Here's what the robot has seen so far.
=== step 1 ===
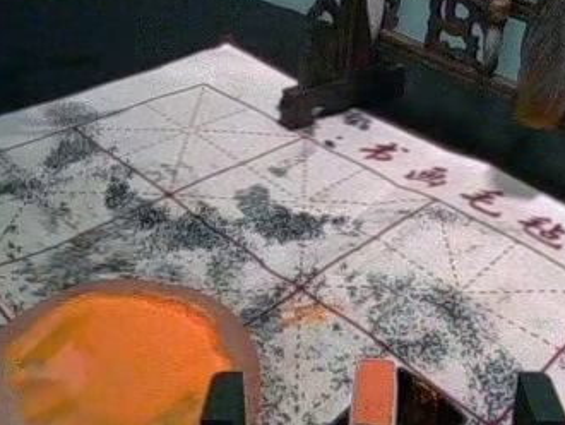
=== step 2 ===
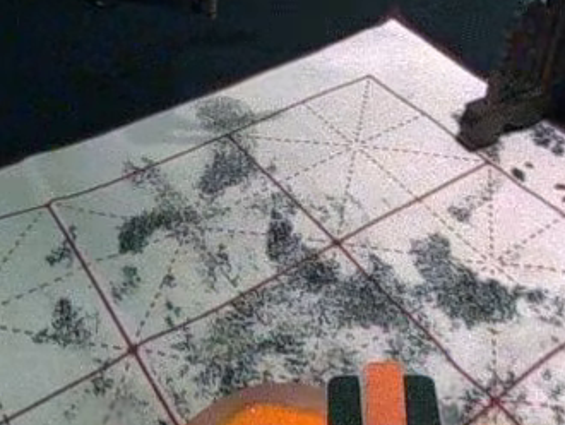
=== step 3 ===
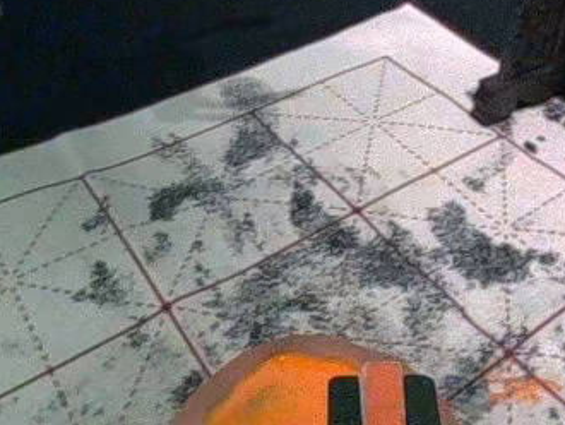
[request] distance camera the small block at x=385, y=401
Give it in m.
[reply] From where the picture was taken, the small block at x=385, y=401 is about 0.153 meters away.
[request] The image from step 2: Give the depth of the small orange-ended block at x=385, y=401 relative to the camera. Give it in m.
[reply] The depth at the small orange-ended block at x=385, y=401 is 0.154 meters.
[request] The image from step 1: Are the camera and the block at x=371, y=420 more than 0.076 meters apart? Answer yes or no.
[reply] yes
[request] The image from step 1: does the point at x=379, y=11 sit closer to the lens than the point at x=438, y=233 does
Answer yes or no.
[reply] no
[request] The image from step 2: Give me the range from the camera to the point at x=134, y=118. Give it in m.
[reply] As far as I can tell, the point at x=134, y=118 is 0.382 meters from the camera.
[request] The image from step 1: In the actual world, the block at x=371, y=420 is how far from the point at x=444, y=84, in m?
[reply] A straight line from the block at x=371, y=420 to the point at x=444, y=84 would be 0.354 meters long.
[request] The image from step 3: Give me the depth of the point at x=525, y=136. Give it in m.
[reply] As far as I can tell, the point at x=525, y=136 is 0.352 meters from the camera.
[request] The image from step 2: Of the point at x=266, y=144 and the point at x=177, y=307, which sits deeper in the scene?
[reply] Given the point at x=266, y=144 and the point at x=177, y=307, the farther one from the lens is the point at x=266, y=144.
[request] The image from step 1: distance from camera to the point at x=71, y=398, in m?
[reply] The distance between the lens and the point at x=71, y=398 is 0.232 meters.
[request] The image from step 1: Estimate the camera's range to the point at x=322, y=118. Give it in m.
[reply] From the lens, the point at x=322, y=118 is about 0.430 meters away.
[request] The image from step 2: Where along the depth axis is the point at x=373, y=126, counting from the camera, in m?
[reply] Along the camera's viewing axis, the point at x=373, y=126 is 0.368 meters out.
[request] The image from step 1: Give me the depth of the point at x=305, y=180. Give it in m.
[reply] The distance from the camera to the point at x=305, y=180 is 0.370 meters.
